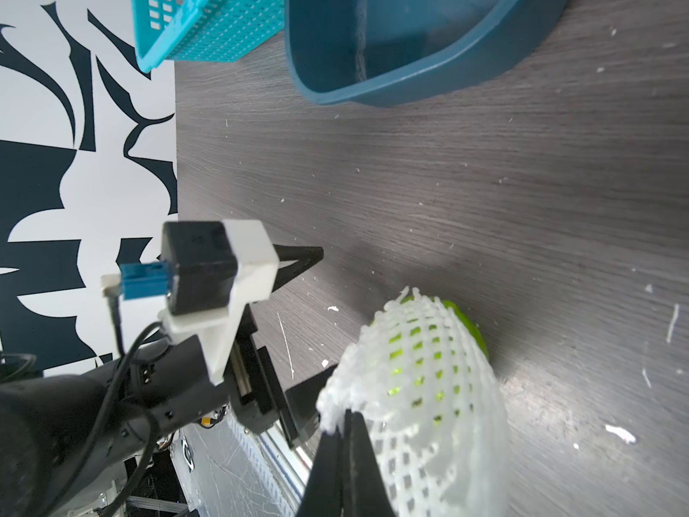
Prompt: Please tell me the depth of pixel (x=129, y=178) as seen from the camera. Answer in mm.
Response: About 615 millimeters.

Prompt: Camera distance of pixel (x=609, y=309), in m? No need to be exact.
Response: About 0.14 meters.

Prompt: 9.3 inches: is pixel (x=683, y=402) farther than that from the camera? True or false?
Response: False.

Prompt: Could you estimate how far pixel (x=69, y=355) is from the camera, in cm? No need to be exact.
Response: About 63 centimeters.

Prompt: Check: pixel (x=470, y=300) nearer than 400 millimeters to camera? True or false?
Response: True.

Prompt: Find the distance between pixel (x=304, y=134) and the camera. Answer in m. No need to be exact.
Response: About 0.31 meters.

